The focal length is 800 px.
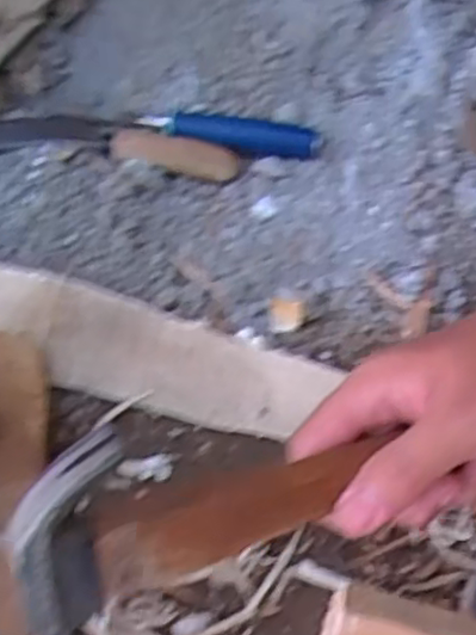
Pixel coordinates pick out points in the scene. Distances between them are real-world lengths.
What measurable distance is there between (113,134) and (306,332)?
0.660ft

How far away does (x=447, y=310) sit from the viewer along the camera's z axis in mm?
554

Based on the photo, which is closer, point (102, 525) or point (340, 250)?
point (102, 525)

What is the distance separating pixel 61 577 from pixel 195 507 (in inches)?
2.14

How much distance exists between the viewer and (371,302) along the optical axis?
555 millimetres

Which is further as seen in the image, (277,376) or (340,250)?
(340,250)

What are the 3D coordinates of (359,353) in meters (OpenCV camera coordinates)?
(0.082, 0.025, 0.540)

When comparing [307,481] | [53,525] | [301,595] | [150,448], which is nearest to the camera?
[53,525]

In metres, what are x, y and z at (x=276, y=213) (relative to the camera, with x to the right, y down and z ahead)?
(0.028, -0.075, 0.581)

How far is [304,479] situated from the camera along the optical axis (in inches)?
12.26

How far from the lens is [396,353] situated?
32.6cm

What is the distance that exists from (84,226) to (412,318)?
0.773ft

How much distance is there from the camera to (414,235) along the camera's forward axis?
1.872 ft

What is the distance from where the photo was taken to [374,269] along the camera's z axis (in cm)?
56.2

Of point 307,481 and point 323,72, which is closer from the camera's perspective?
point 307,481

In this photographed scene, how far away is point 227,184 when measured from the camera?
1.921ft

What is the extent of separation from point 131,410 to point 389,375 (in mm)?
220

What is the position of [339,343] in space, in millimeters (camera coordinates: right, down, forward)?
(69, 18, 543)

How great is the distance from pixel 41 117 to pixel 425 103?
0.946 feet

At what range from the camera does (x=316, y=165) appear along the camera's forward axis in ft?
1.936

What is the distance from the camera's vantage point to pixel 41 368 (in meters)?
0.475

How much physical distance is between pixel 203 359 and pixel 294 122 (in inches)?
8.18

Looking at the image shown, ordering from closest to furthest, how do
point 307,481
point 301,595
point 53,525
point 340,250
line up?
point 53,525
point 307,481
point 301,595
point 340,250
